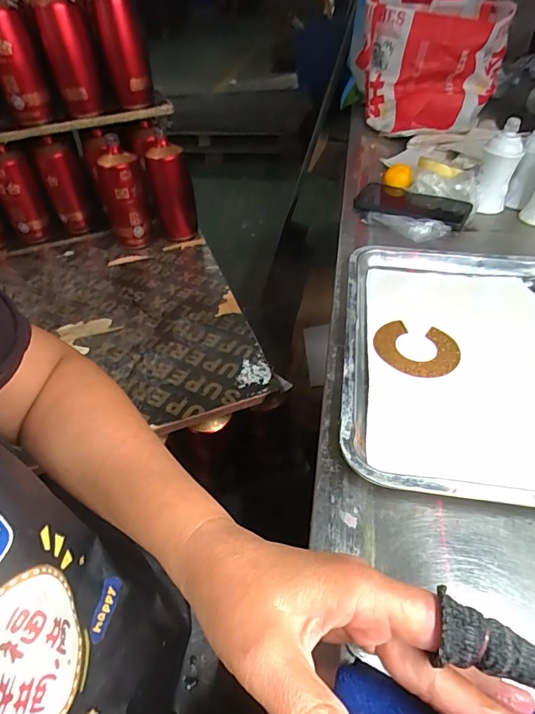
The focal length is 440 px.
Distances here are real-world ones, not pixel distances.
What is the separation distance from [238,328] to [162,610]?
0.48 m

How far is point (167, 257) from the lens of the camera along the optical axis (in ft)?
3.02

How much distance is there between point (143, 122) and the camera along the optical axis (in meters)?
0.96

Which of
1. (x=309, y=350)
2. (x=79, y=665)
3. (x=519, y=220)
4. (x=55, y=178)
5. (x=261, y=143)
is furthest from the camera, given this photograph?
(x=261, y=143)

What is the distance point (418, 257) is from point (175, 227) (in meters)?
0.59

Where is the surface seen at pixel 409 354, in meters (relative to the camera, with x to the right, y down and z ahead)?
(0.143, -0.002, 0.443)

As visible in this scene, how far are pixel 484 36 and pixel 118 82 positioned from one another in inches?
27.14

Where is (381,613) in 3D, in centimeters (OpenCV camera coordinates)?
(4.7, 10.5, 17.5)

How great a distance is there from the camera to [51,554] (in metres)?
0.23

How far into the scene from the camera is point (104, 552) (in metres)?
0.28

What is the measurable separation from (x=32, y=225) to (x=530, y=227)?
967mm

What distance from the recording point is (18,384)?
0.30m

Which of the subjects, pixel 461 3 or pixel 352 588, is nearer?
pixel 352 588

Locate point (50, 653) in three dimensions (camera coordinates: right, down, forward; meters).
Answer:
(-0.108, 0.148, 0.212)

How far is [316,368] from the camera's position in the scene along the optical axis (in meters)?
1.19

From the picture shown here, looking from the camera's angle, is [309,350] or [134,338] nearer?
[134,338]

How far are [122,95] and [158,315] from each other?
0.47 metres

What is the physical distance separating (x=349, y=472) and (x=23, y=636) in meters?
0.23

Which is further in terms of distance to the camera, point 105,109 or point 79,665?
point 105,109

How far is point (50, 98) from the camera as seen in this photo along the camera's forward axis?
0.86m

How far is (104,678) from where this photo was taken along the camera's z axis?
0.24 meters

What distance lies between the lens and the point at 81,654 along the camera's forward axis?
0.23 meters

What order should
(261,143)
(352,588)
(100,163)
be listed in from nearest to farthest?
(352,588) < (100,163) < (261,143)
